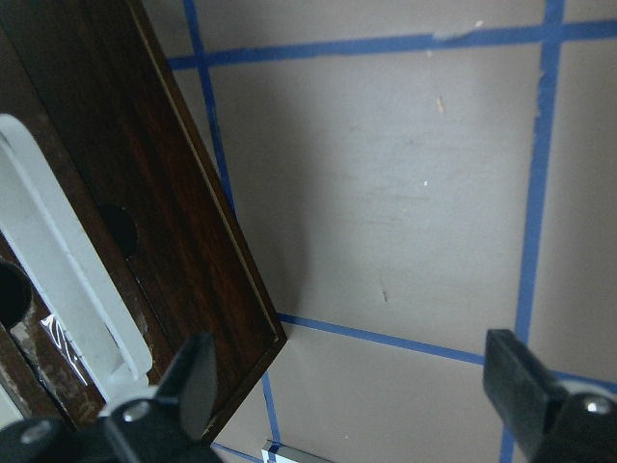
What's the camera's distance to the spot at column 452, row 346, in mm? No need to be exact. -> 361 mm
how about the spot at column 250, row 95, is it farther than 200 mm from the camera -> Yes
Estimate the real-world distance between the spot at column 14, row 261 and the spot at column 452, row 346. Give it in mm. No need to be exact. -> 305 mm
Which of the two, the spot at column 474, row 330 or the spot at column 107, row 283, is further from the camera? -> The spot at column 474, row 330
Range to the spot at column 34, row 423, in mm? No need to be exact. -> 91 mm
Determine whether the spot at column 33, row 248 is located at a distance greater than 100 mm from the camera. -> Yes
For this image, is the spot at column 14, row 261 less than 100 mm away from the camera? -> No
